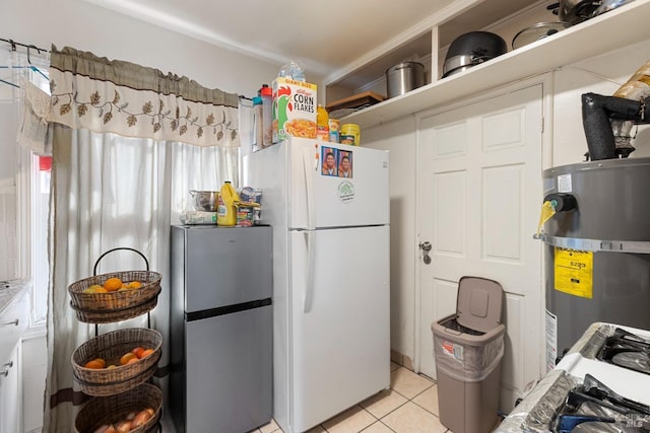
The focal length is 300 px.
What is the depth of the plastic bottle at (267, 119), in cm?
186.2
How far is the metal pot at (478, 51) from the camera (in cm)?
167.1
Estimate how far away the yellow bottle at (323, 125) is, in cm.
189.0
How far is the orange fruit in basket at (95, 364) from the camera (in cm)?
139.1
